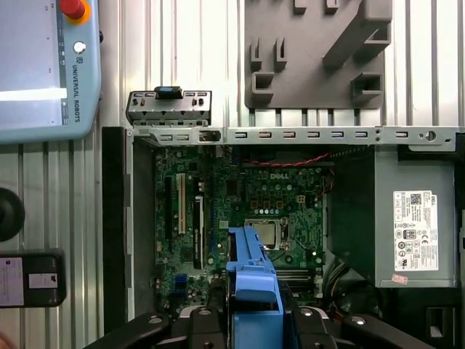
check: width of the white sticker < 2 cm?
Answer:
Nope
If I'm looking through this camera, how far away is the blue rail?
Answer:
12.8 cm, roughly.
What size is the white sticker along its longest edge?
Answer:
Around 7.7 cm, longest side.
